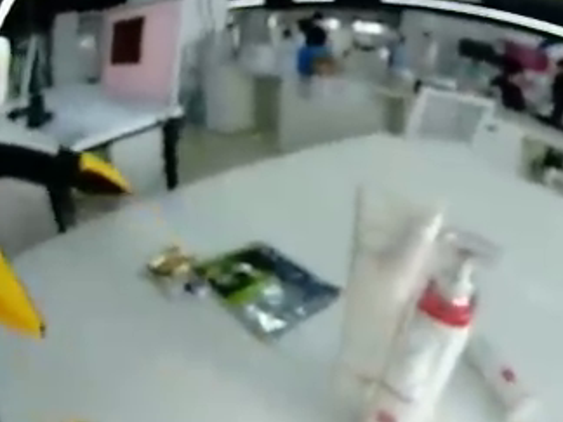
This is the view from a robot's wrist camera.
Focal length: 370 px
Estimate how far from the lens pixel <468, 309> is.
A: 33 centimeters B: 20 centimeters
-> B
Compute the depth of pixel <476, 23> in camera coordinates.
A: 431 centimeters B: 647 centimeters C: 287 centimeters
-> C
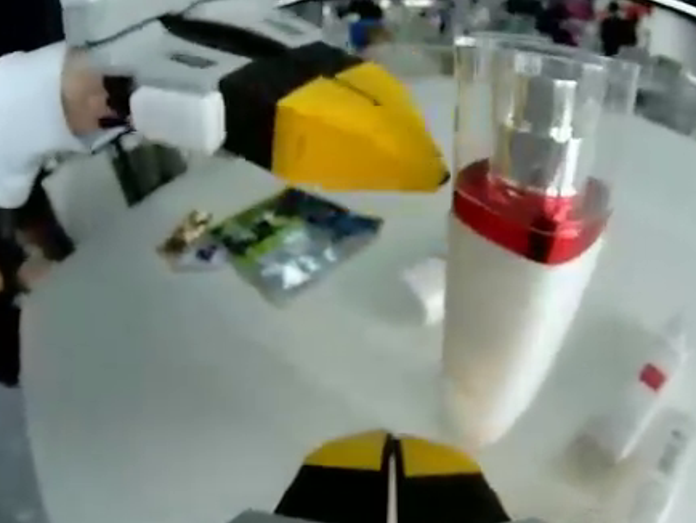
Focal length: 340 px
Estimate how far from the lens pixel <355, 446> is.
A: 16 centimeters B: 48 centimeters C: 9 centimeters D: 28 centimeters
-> C
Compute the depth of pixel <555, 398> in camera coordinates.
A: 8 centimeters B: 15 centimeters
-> B
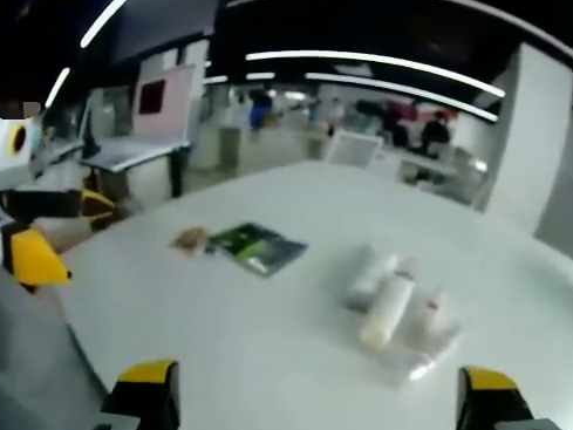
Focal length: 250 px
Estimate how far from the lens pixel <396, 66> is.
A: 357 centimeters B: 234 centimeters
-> A
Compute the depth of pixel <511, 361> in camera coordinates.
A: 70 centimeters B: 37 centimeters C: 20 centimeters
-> C
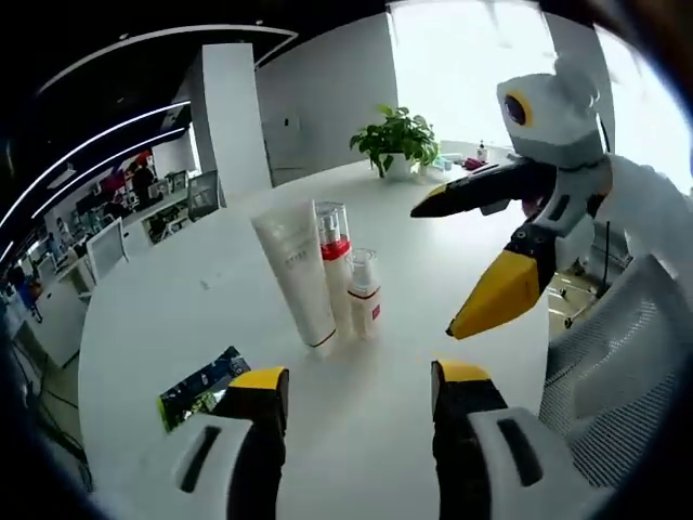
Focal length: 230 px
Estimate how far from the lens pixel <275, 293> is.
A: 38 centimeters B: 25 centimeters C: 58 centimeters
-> A
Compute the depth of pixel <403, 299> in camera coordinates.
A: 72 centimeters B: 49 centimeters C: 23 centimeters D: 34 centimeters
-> D
